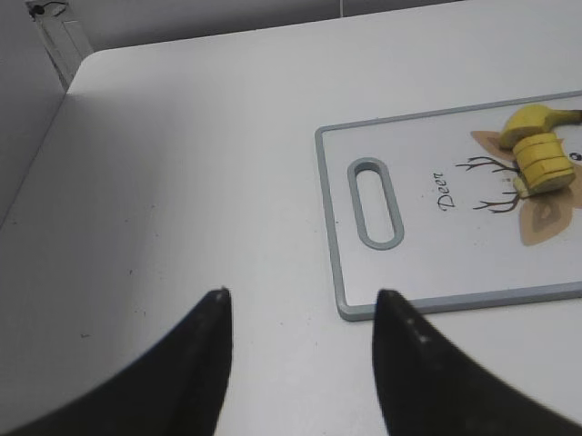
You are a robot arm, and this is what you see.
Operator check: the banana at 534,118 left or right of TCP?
right
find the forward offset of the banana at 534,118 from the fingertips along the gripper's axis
approx. 32.0 cm
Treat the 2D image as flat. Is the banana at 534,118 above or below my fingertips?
above
